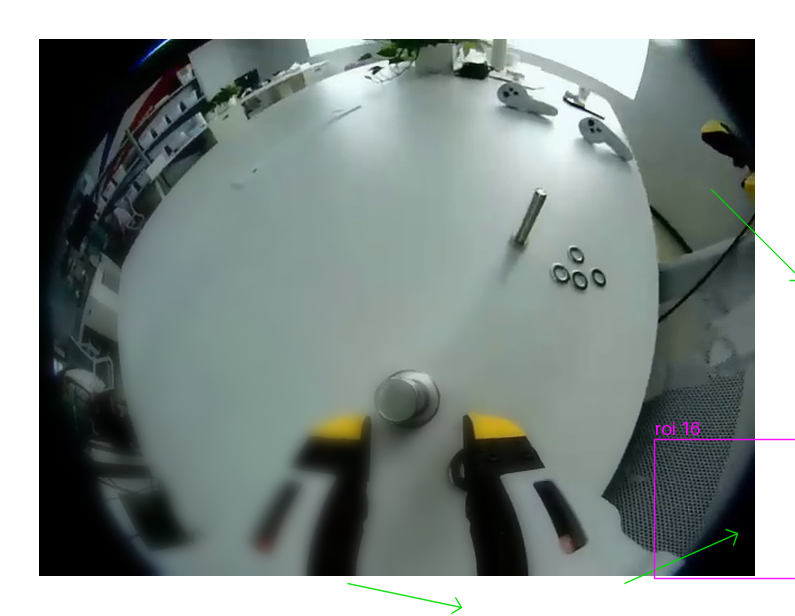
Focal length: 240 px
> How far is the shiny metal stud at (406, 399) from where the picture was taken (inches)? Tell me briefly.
Depth: 3.3 inches.
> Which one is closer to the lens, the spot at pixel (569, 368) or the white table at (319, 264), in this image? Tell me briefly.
Looks like the spot at pixel (569, 368).
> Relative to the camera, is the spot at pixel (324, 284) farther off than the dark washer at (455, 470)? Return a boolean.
True
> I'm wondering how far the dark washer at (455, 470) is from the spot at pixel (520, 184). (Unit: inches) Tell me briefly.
Around 10.6 inches.
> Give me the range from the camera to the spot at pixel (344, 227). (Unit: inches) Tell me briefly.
Close to 7.9 inches.
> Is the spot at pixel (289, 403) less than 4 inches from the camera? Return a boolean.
False
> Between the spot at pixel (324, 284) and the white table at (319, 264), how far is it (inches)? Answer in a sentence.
It's about 0.9 inches.
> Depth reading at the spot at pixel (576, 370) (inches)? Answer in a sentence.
It's about 5.6 inches away.
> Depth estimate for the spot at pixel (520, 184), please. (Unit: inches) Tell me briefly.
8.4 inches, roughly.
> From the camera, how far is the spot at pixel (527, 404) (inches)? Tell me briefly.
5.4 inches.
